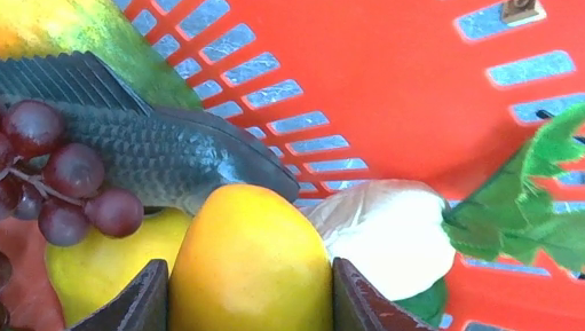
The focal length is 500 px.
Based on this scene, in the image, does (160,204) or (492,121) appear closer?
(492,121)

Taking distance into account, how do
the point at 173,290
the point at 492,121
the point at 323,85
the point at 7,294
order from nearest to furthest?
the point at 173,290
the point at 492,121
the point at 323,85
the point at 7,294

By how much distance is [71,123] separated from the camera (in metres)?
0.19

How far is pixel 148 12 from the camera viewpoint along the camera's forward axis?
22.5 cm

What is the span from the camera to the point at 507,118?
0.531 feet

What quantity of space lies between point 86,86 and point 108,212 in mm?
48

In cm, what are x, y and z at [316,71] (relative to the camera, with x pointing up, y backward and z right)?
(3.6, -19.5, 0.9)

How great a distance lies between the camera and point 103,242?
0.667 ft

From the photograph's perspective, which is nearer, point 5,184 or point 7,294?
point 5,184

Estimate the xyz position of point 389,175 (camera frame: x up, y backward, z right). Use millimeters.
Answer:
(-5, -223, 42)

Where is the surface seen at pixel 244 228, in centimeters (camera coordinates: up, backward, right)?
(-1.6, -12.7, -1.3)

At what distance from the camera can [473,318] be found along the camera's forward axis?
0.819 feet

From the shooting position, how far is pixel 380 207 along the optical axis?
19.1 centimetres

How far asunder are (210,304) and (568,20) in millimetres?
113

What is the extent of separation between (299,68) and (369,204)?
60 mm

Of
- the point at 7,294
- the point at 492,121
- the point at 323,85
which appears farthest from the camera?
the point at 7,294

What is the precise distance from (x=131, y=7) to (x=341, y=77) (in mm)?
109

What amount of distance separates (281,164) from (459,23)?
112mm

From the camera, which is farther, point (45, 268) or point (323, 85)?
point (45, 268)

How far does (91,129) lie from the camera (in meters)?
0.19

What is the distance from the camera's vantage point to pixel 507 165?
0.17m

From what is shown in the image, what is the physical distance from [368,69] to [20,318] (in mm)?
197

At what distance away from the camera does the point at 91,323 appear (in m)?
0.09
